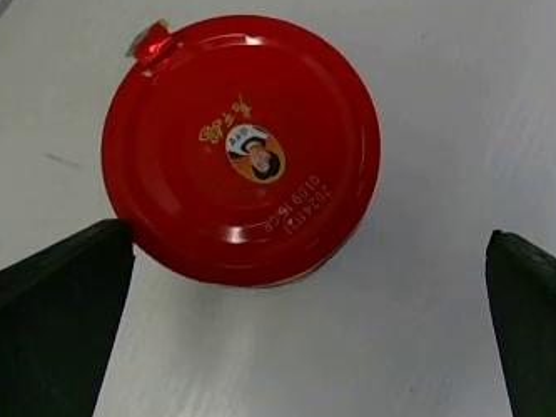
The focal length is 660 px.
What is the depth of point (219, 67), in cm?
15.4
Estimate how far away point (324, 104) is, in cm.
15.3
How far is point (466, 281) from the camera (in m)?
0.283
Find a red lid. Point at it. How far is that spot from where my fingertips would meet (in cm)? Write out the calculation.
Where the fingertips would meet: pixel (305, 244), depth ≈ 14.9 cm
Red lid: pixel (241, 135), depth ≈ 15.1 cm
Ahead = object depth − fingertip depth = 15.1 − 14.9 = 0.2 cm
Right of the fingertips ≈ -1.5 cm
Down from the fingertips ≈ -2.5 cm
Total distance = √(ahead² + right² + down²) = √(0.2² + (-1.5)² + (-2.5)²) = 2.9 cm
